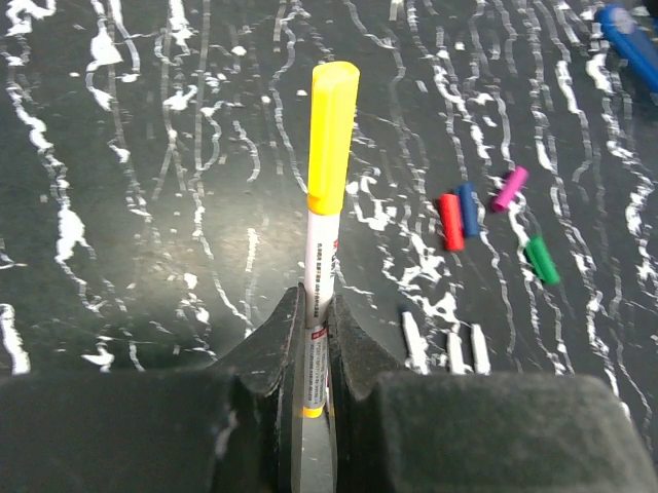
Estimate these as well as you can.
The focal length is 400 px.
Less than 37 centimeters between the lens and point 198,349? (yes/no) Yes.
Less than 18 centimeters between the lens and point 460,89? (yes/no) No.
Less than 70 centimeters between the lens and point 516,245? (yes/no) Yes.
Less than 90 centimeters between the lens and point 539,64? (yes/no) Yes.
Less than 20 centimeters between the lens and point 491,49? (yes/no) No.
